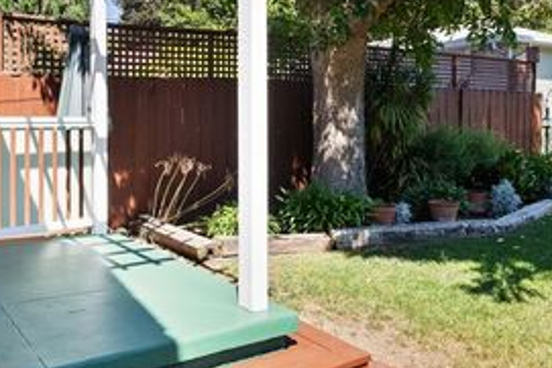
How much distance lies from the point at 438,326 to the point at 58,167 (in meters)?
2.97

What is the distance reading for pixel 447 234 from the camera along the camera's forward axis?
671cm

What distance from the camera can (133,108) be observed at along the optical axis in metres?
6.53

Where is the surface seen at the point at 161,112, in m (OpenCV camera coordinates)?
(-1.16, -0.76, 6.70)

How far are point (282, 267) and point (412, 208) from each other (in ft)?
7.59

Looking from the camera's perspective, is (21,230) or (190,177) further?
(190,177)

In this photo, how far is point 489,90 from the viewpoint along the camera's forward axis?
10282mm

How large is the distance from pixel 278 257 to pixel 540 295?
2.28 meters

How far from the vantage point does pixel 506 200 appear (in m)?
7.70

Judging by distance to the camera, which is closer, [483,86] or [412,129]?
[412,129]

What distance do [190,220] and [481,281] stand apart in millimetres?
3160

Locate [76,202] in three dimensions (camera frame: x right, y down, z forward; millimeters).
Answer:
(-1484, 114, 5018)

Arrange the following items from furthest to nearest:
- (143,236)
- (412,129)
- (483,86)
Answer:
(483,86) → (412,129) → (143,236)

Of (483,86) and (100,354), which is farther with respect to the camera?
(483,86)

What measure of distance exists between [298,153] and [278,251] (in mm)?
1928

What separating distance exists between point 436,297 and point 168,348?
2495 millimetres

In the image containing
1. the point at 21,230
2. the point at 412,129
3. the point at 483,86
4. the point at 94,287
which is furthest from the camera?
the point at 483,86

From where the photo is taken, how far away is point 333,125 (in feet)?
22.3

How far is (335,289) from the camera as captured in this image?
488 centimetres

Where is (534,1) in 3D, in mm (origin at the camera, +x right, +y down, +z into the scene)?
(7735, -5460, 18040)

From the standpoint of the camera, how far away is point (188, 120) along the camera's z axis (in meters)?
6.88

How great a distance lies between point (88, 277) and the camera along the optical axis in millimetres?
3832

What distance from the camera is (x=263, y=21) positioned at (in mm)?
3035
